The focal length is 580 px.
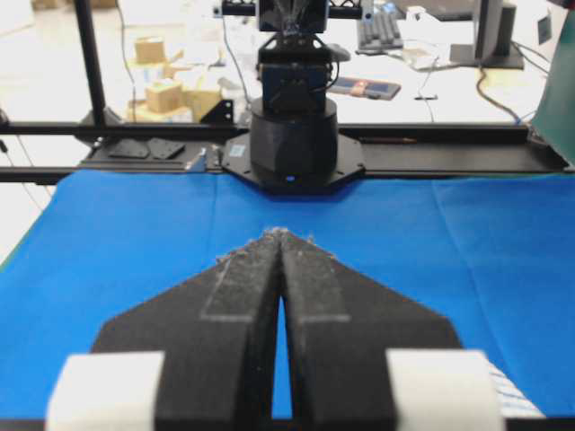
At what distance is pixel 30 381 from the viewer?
18.83 inches

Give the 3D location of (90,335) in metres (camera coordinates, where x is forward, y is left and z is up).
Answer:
(0.527, 0.175, -0.100)

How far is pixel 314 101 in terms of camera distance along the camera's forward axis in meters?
0.76

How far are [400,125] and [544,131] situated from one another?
0.23 metres

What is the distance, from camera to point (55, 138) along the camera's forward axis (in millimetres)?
958

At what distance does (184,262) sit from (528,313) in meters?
0.35

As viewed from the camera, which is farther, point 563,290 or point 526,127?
point 526,127

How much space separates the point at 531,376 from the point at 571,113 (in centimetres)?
52.5

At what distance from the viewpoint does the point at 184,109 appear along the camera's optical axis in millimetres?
3168

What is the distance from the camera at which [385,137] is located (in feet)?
3.14

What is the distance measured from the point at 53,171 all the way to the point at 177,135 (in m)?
0.20

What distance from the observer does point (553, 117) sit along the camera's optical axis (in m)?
0.91

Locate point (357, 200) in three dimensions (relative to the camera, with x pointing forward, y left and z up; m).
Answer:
(0.761, -0.095, 0.031)

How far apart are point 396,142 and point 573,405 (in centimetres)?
55.0

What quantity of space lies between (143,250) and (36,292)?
0.12 meters

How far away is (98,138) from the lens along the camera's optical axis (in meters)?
0.94

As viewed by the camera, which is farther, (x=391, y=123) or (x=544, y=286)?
(x=391, y=123)

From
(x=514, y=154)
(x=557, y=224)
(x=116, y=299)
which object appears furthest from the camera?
(x=514, y=154)

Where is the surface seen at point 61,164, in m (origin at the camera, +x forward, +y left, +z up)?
(0.871, 0.332, 0.090)

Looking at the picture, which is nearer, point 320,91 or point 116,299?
point 116,299

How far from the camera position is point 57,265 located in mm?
619

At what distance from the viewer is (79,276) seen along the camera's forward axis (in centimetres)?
60.4

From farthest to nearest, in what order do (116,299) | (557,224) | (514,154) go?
1. (514,154)
2. (557,224)
3. (116,299)
